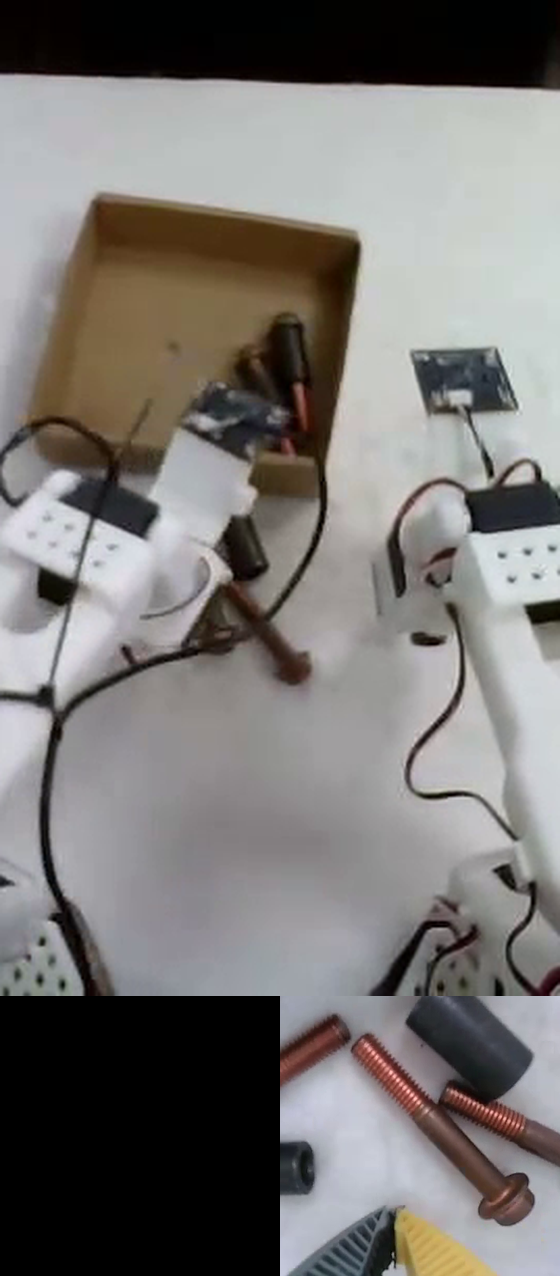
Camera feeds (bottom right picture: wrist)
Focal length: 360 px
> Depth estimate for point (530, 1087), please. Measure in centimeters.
12.5 cm
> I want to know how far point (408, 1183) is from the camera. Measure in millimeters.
134 mm
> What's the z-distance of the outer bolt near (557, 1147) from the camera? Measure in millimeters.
119 mm
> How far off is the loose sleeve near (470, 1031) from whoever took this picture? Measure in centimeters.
10.6 cm
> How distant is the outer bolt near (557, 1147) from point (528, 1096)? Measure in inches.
0.8 in
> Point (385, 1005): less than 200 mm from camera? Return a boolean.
True
